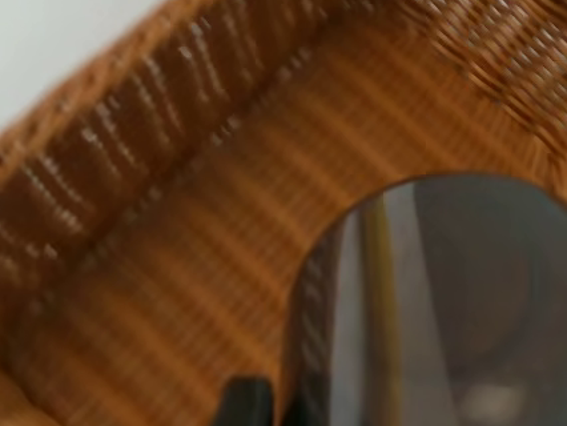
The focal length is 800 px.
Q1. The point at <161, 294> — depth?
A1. 31.7cm

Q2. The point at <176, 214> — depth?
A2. 33.1cm

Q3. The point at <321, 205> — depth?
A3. 34.7cm

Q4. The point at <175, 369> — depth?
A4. 30.7cm

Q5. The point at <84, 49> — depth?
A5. 35.1cm

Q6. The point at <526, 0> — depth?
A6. 34.5cm

